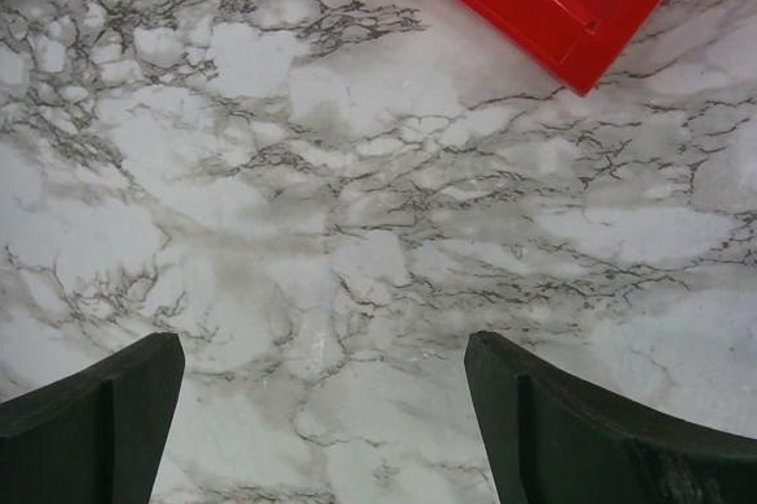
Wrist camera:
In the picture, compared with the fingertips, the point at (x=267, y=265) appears higher.
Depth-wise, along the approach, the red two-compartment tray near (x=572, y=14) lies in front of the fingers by 0.113 meters.
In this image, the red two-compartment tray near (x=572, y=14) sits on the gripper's right.
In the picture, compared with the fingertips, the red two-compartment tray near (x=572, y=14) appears higher.
